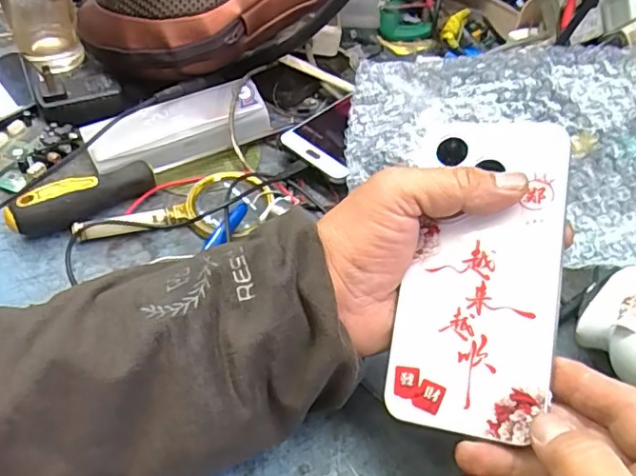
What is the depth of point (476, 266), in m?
0.28
